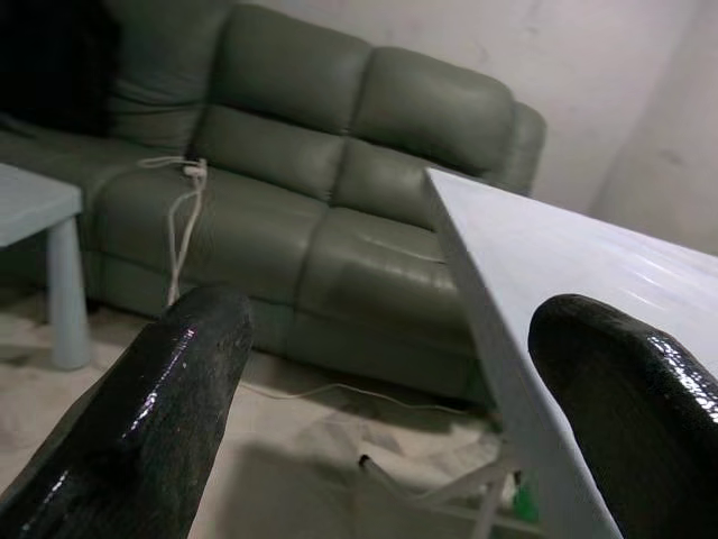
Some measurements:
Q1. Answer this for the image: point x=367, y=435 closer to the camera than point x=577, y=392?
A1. nope

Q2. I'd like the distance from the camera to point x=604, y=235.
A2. about 764 mm

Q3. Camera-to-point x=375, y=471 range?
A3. about 987 mm

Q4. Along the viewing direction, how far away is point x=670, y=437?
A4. about 62 mm

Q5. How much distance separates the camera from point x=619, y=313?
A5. about 83 mm

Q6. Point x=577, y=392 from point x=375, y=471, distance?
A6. about 993 mm

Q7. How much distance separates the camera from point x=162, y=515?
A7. about 63 mm

